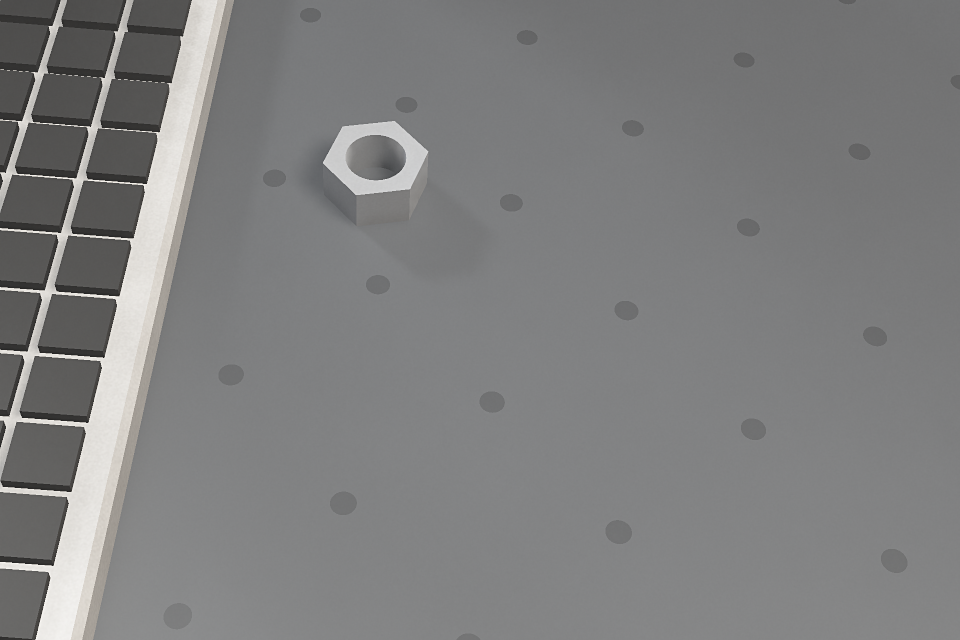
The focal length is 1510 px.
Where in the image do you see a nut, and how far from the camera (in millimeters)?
[379, 153], 429 millimeters

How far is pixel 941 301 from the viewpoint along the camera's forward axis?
16.43 inches

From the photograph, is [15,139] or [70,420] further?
[15,139]

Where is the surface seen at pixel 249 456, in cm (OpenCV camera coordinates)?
(-5.7, 3.4, 37.6)

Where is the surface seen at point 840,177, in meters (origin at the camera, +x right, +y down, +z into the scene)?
(0.106, -0.042, 0.442)

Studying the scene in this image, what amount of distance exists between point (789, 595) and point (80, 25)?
25.5 centimetres

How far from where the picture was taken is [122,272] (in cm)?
38.6

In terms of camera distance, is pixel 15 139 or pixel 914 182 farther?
pixel 914 182

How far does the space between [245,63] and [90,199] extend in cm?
7.9

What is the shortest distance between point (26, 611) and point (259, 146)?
0.160 m

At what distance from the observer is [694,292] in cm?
41.4

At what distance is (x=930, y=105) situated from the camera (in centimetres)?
46.2

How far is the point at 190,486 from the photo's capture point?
370 millimetres

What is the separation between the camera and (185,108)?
42.4 cm

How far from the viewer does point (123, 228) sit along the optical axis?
39.4 cm

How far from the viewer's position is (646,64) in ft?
1.526

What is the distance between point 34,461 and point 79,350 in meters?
0.033

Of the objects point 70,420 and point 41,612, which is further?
point 70,420
